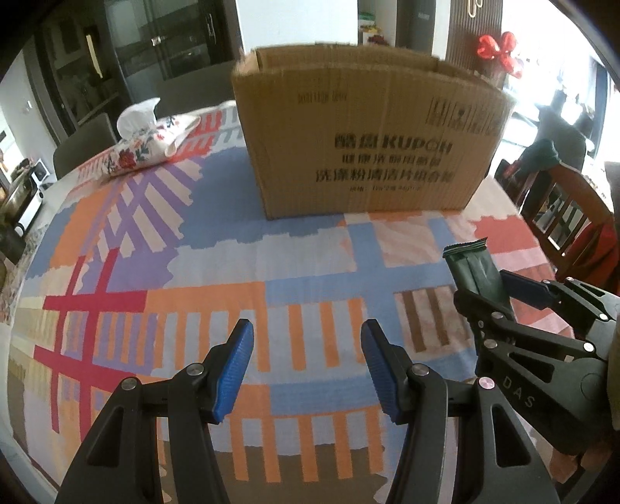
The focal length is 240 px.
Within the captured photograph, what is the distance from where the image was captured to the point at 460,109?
125 millimetres

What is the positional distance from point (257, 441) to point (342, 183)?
21.8cm

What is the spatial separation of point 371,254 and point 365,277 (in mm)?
25

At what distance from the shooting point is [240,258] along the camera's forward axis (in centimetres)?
21.6

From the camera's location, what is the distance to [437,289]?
186 mm

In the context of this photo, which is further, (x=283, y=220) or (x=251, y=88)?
(x=283, y=220)

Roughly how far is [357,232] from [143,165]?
15.02 inches

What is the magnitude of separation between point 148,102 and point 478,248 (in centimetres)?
52.6

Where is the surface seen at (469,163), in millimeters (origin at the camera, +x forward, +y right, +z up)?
(171, 152, 94)

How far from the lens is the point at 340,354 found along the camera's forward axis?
0.165 m

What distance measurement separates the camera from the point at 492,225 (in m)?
0.221

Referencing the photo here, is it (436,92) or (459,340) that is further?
(459,340)

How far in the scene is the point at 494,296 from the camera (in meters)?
0.135

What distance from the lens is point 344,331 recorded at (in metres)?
0.174

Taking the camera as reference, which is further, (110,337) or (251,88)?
(110,337)

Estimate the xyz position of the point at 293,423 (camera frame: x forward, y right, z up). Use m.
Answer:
(0.140, -0.010, -0.112)

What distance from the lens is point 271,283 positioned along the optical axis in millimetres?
200

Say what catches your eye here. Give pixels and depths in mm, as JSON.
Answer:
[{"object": "floral tissue pouch", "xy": [147, 135], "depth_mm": 298}, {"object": "colourful tablecloth", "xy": [232, 271], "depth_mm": 209}, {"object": "open brown cardboard box", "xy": [364, 144], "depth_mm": 162}]
